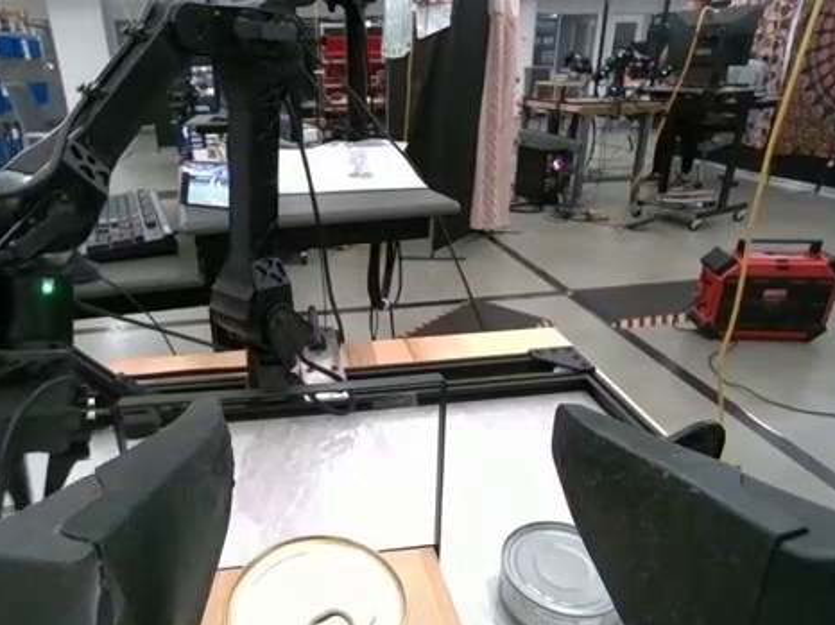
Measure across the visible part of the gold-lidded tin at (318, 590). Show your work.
Actual size: about 8.2 cm
Edge pixels: (233, 590), (402, 590)
Size in the image = 402 - 233 = 169 px
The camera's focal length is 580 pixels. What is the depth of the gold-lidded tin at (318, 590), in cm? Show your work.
Distance = focal length * actual size / size in the image = 580 * 8.2 / 169 = 28.1 cm
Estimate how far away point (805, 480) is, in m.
1.781
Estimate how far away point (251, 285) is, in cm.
58.4
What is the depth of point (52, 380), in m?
0.400
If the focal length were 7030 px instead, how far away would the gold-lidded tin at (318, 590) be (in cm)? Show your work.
Distance = focal length * actual size / size in the image = 7030 * 8.2 / 169 = 341.1 cm
